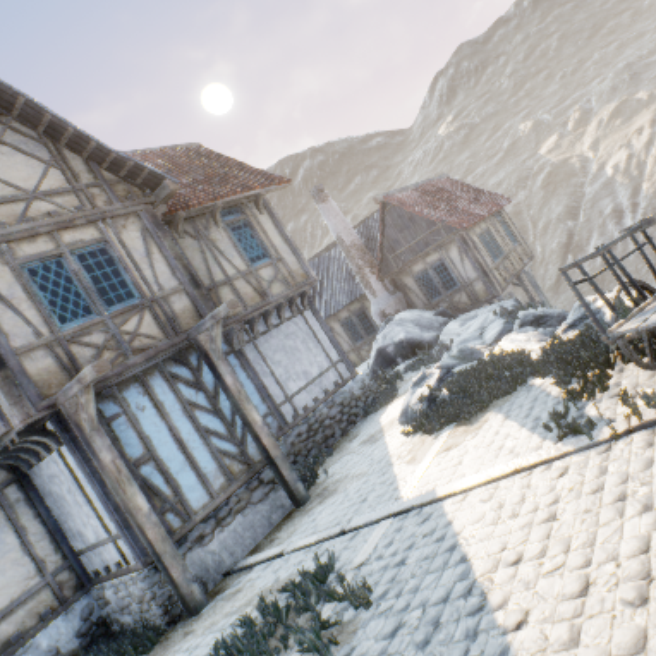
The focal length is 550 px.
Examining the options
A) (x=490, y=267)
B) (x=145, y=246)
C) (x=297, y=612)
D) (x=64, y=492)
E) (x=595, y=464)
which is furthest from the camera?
(x=490, y=267)

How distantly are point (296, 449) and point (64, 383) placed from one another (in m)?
5.87

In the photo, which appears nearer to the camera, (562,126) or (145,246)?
(145,246)

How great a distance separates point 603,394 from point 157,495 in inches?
299

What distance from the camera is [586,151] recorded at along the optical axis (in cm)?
5655

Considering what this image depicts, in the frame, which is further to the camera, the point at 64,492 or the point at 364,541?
the point at 64,492

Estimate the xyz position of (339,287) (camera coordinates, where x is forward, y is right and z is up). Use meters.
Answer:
(26.64, 0.68, 2.05)

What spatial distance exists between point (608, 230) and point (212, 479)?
42099mm

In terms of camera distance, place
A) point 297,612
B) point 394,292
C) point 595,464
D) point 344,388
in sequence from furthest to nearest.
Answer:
1. point 394,292
2. point 344,388
3. point 297,612
4. point 595,464

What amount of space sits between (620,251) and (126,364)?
40.6 meters

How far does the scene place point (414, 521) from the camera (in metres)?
7.44

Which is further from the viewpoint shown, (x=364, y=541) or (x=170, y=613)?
(x=170, y=613)

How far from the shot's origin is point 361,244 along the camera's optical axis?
23863mm

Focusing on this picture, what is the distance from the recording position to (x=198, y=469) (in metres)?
11.0

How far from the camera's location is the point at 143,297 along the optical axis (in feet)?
37.4

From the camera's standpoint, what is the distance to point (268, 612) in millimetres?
7883

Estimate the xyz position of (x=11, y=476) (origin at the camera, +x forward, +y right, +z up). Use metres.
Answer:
(11.33, -5.55, -2.54)

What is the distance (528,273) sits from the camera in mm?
24995

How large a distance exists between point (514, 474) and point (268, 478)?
245 inches

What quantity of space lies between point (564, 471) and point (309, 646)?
126 inches

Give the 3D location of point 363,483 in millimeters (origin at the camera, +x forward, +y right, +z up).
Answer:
(10351, 718, -2730)

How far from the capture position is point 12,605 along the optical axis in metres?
10.6

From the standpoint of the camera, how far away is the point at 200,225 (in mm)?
14454
